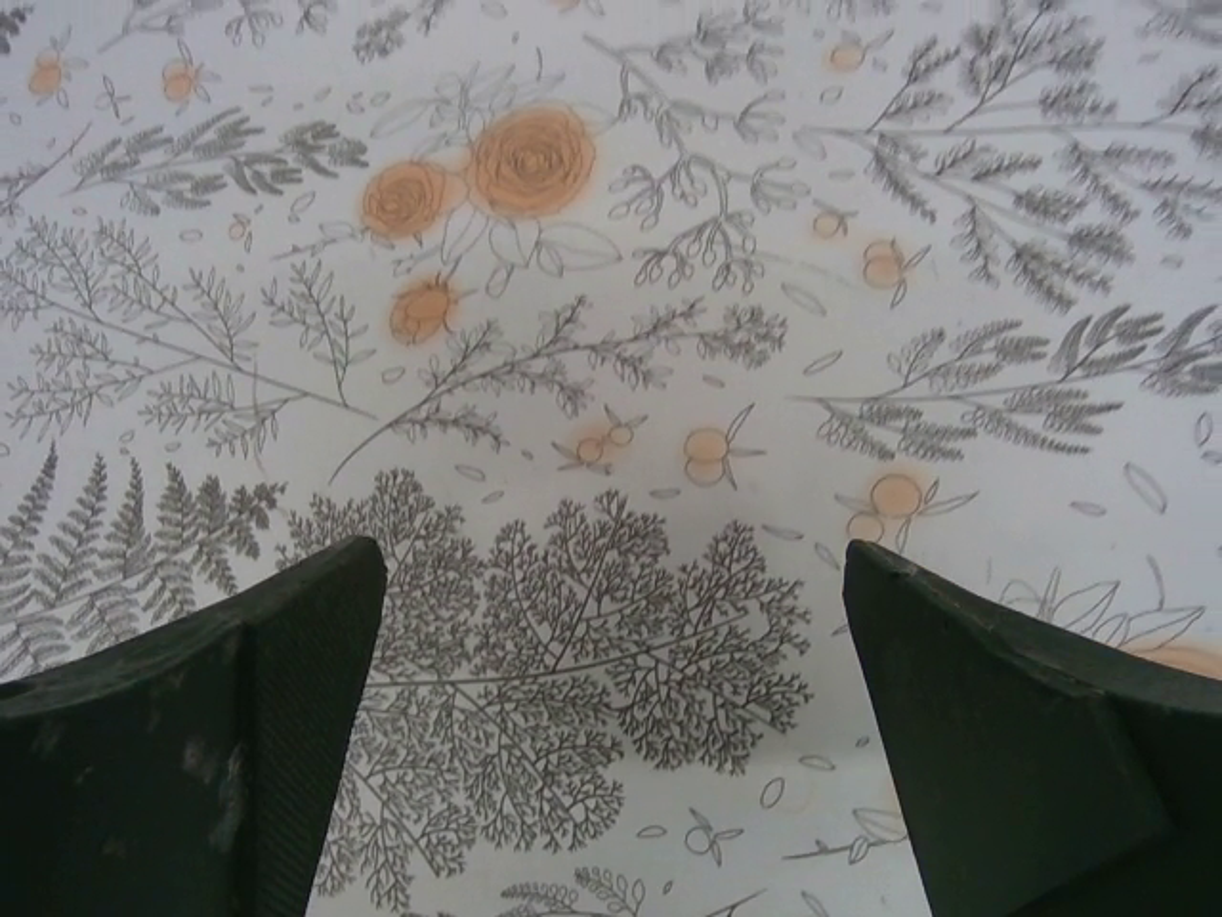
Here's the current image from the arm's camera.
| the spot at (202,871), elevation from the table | 104 mm. |
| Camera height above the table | 189 mm. |
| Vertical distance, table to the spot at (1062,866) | 93 mm. |
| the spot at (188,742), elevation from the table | 112 mm. |
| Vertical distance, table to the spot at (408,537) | 0 mm. |
